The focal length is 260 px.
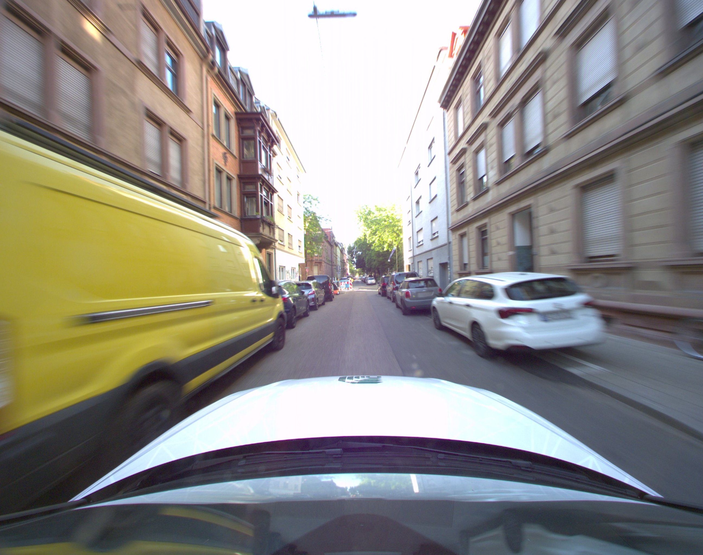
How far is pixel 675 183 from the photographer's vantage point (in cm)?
460

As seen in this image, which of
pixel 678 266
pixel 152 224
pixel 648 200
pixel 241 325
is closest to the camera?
pixel 152 224

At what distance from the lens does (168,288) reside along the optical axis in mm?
2518

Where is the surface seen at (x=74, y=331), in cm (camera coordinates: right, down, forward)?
(-177, 34, 165)

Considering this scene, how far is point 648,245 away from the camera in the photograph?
506 centimetres

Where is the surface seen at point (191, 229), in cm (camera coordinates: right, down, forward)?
(-188, -52, 300)

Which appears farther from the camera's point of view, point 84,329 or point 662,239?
point 662,239

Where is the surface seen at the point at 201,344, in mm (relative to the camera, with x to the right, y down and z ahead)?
(-1741, 759, 2967)

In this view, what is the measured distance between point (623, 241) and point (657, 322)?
1675 millimetres

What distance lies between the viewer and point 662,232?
15.7ft

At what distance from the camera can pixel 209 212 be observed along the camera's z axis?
363 cm

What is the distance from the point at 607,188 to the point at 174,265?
8.50m

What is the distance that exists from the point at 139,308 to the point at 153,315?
157 millimetres

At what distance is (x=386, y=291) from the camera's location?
19.7 meters

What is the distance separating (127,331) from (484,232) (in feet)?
42.5

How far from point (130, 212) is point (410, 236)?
87.7 ft

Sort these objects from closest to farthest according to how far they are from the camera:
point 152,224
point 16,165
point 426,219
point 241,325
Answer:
1. point 16,165
2. point 152,224
3. point 241,325
4. point 426,219

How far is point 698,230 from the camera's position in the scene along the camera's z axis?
4.45 meters

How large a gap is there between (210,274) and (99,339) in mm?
1501

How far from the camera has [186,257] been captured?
281cm

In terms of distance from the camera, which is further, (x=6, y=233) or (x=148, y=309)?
(x=148, y=309)

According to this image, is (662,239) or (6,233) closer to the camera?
(6,233)

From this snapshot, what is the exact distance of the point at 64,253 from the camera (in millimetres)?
1656
